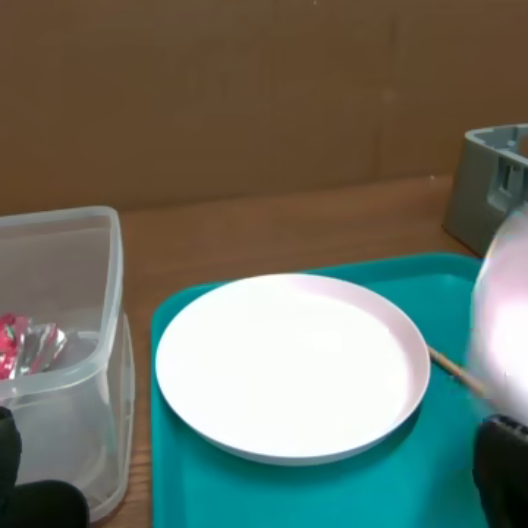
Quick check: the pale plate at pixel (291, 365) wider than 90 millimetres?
yes

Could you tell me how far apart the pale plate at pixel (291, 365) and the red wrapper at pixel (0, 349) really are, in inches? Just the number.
8.0

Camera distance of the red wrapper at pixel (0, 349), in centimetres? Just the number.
33.0

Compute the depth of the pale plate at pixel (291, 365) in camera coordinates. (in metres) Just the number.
0.339

